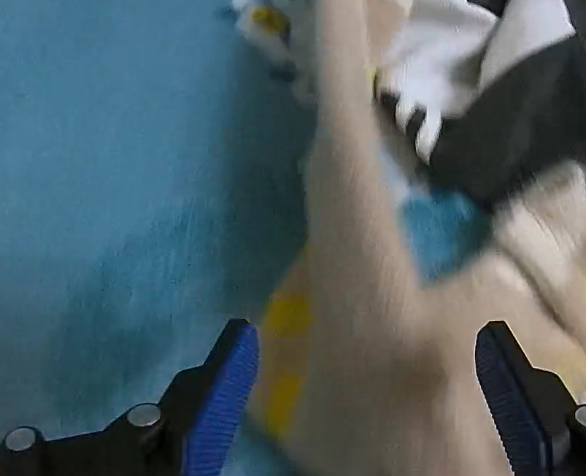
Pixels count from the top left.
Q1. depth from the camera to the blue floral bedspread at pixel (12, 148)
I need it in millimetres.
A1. 198 mm or so.

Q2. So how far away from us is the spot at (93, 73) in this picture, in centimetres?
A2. Somewhere near 21.4 cm.

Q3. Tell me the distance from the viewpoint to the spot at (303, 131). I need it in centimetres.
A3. I'd say 23.9 cm.

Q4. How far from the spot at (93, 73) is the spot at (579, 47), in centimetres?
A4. Close to 28.5 cm.

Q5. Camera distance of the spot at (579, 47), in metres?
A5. It's about 0.214 m away.

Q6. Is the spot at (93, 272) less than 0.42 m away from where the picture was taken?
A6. Yes.

